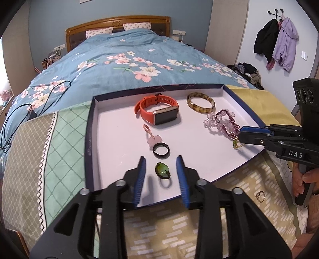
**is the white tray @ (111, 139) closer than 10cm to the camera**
no

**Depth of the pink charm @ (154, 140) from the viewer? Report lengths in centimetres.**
16.1cm

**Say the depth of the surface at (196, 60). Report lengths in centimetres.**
81.9cm

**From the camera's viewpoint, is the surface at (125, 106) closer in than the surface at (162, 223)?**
no

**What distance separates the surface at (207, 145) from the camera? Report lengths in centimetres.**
17.4cm

